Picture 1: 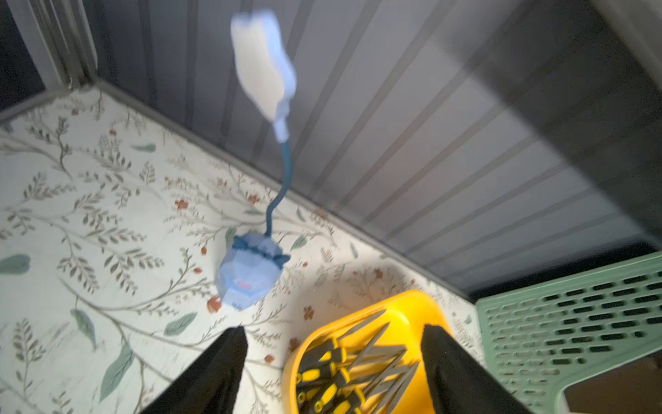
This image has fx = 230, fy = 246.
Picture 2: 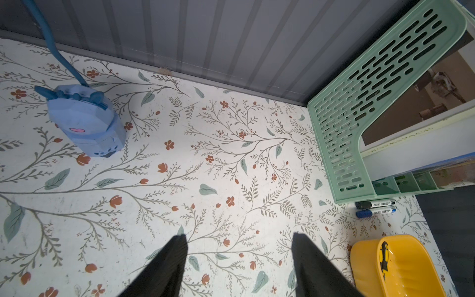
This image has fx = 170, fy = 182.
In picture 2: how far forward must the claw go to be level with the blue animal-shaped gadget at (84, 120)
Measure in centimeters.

10.8

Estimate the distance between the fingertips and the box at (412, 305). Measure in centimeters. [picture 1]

29.0

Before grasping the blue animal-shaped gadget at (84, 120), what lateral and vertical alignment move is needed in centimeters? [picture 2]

left by 16.2; up by 3.3

